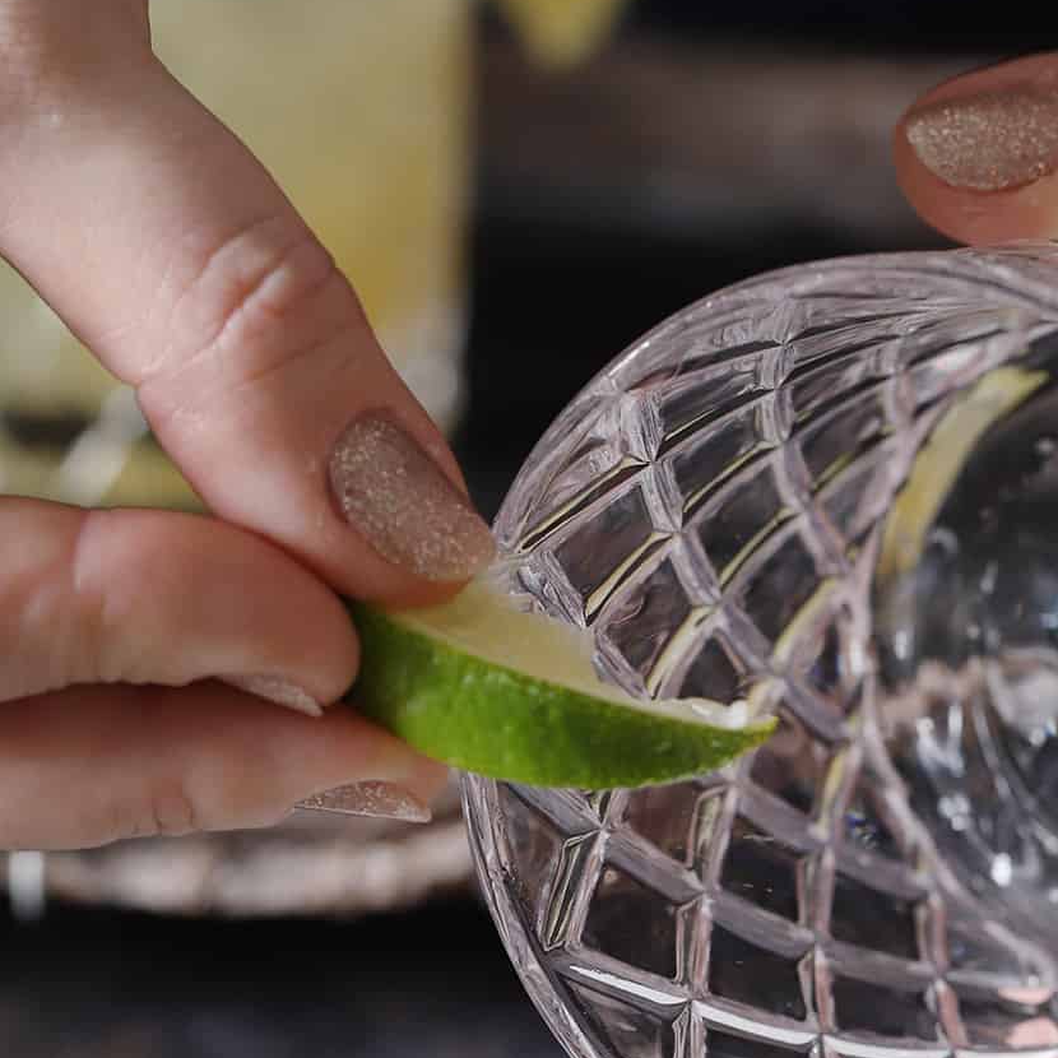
Operator: distance from camera to the lime wedge green peel at (529, 701) (m)? Format: JSON
Robot: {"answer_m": 0.326}
